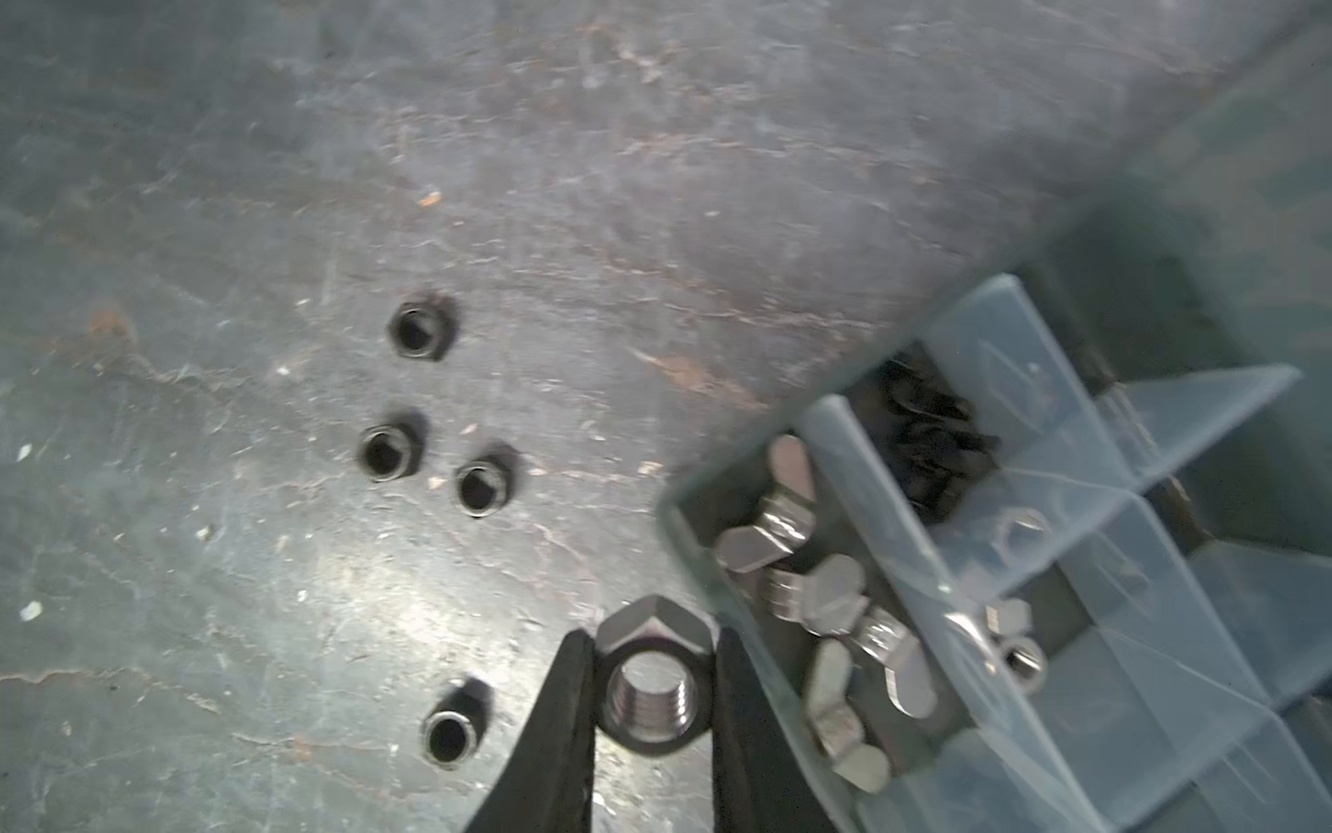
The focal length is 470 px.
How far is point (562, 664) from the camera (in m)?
0.08
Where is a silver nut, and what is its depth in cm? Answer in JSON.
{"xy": [649, 617], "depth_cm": 8.9}
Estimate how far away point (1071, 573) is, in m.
0.19
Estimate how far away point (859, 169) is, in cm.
20.5
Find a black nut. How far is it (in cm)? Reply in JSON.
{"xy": [418, 325], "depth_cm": 19.2}
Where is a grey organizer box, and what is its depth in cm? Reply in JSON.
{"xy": [1154, 738], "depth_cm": 15.0}
